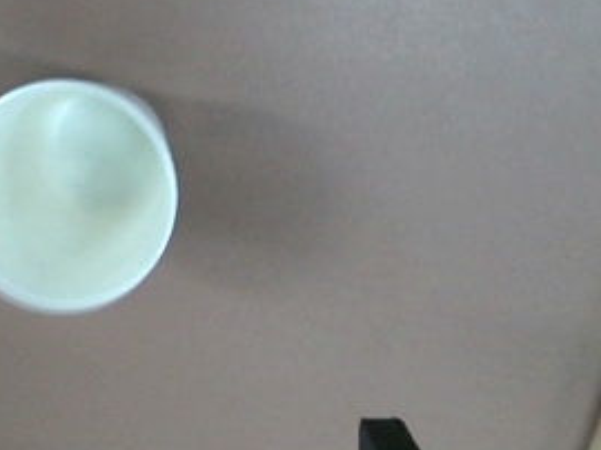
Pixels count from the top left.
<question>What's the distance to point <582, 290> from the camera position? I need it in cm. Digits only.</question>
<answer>37.0</answer>
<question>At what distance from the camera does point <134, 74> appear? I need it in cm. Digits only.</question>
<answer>33.5</answer>
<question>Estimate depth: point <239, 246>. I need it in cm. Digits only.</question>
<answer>35.6</answer>
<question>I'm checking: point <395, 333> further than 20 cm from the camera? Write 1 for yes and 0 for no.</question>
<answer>1</answer>
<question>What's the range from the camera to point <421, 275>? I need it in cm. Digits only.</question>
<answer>36.4</answer>
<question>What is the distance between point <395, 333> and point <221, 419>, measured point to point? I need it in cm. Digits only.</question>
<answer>8.2</answer>
